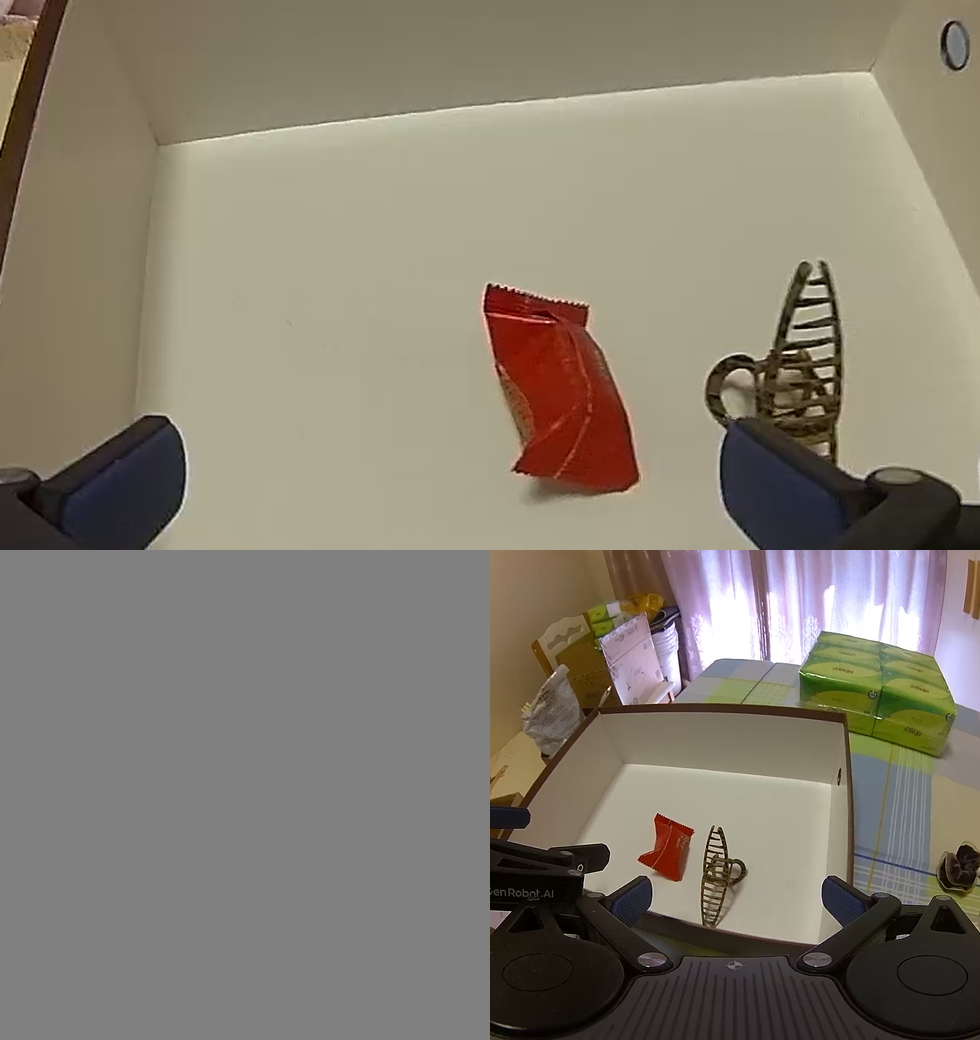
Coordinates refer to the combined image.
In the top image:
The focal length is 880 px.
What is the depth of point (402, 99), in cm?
37.1
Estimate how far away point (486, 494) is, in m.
0.28
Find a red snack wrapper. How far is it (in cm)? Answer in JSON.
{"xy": [559, 391], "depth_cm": 27.2}
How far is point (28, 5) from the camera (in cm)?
118.4
